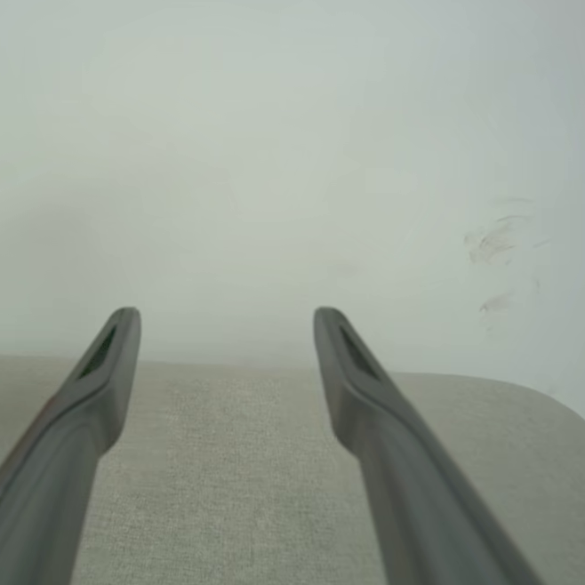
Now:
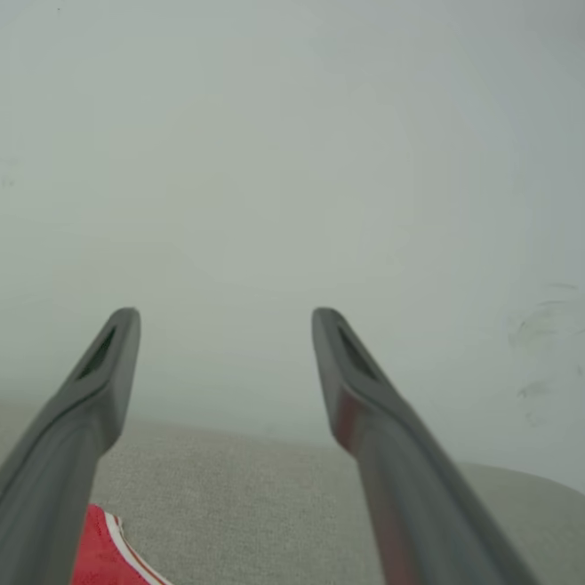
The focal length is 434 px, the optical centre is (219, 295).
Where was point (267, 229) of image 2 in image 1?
[228, 159]
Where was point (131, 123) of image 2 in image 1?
[76, 51]
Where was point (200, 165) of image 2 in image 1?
[154, 94]
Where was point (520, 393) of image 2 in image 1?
[481, 308]
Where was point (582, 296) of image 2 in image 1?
[538, 209]
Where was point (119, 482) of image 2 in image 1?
hidden
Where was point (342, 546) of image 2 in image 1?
[318, 450]
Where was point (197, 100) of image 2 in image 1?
[146, 22]
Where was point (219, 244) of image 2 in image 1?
[180, 178]
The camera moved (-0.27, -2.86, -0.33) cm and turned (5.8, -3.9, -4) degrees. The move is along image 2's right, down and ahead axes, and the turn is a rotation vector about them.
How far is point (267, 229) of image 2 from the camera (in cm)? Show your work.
Match in image 1: (228, 159)
Lens distortion: small
Corrected for the turn = (228, 159) rotated by (-5.8, 3.9, 4) degrees = (265, 207)
Disparity in y = 207 - 229 = -22 px
Pixels from centre = 207 - 295 = -88 px
Depth = (focal length * move down - pixels from centre * move ahead) / disparity = (434 * (-2.86) - (-88) * (-0.33)) / (-22) = (-1241.24 - 29.04) / (-22) = -1270.28 / (-22) = 57.7 cm
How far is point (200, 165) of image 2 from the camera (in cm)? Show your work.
Match in image 1: (154, 94)
Lens distortion: small
Corrected for the turn = (154, 94) rotated by (-5.8, 3.9, 4) degrees = (198, 143)
Disparity in y = 143 - 165 = -22 px
Pixels from centre = 143 - 295 = -152 px
Depth = (focal length * move down - pixels from centre * move ahead) / disparity = (434 * (-2.86) - (-152) * (-0.33)) / (-22) = (-1241.24 - 50.16) / (-22) = -1291.4 / (-22) = 58.7 cm
